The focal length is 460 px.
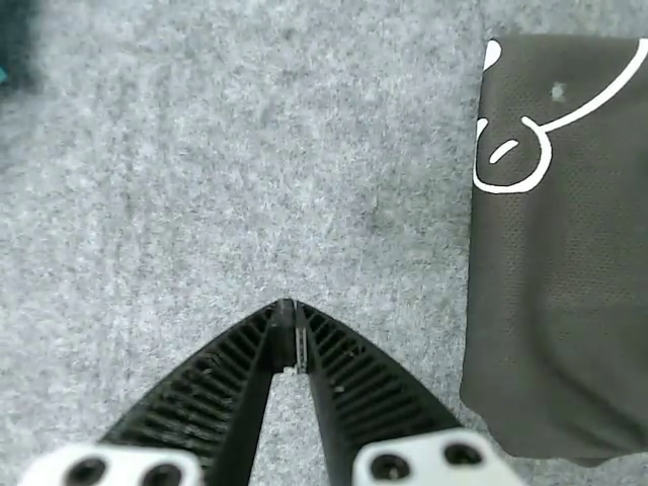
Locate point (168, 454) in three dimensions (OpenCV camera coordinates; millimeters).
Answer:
(-23, 34, 74)

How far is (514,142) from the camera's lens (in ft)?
0.531

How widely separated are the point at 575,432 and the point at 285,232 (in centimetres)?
13.8

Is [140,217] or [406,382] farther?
[140,217]

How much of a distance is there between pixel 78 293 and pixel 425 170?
13.7cm

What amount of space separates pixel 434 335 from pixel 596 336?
5.9 cm

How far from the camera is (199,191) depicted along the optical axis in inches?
6.57

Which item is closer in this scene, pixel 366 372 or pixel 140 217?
pixel 366 372

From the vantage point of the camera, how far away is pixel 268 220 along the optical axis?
169mm

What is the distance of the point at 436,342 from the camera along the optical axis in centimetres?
17.9

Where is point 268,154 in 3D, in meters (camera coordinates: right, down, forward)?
(-0.015, -0.030, 0.164)

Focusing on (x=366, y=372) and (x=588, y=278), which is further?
(x=588, y=278)

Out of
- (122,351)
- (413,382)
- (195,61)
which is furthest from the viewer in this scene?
(122,351)

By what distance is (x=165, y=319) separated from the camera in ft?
0.580

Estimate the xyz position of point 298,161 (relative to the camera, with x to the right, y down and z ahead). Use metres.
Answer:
(-0.005, -0.027, 0.165)

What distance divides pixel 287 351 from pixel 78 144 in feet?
0.353

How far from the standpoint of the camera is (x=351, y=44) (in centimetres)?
15.7

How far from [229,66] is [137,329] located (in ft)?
0.340

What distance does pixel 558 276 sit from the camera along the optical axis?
16.9cm

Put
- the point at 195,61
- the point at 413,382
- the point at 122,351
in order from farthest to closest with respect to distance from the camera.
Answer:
the point at 122,351, the point at 195,61, the point at 413,382

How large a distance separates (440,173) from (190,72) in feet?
0.310

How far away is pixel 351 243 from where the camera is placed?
0.562ft

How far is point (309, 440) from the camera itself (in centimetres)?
18.7
